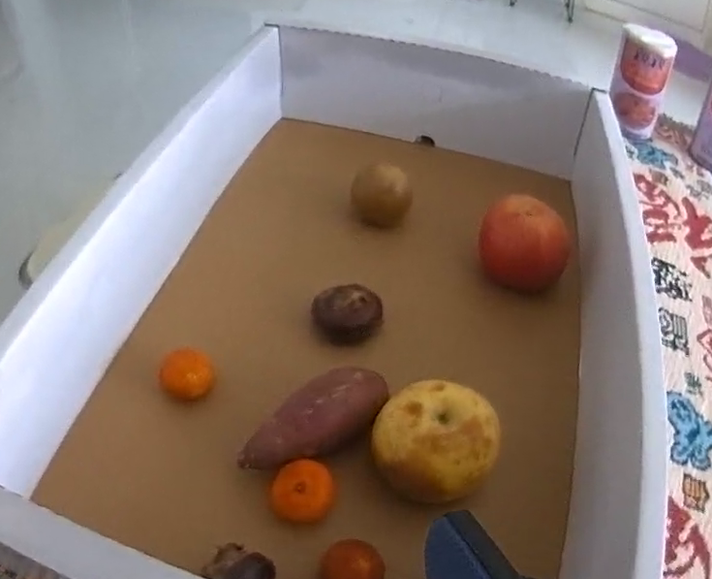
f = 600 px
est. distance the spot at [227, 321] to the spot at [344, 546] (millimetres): 169
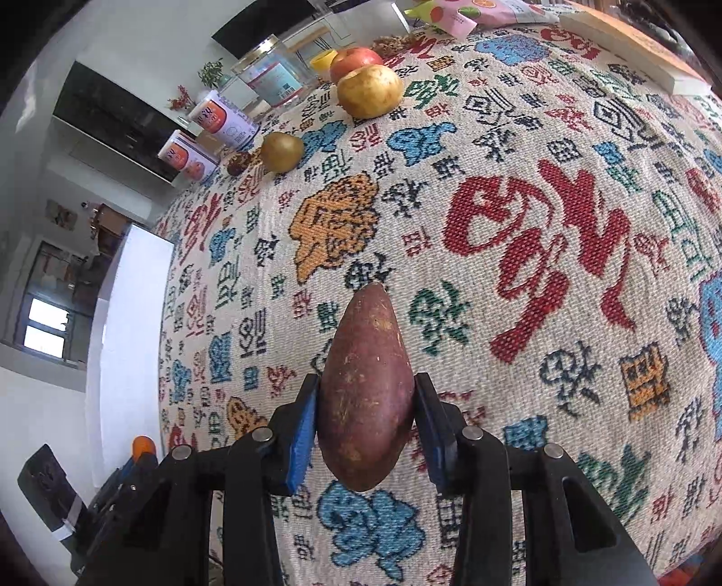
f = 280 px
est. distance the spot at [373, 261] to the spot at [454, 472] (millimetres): 142
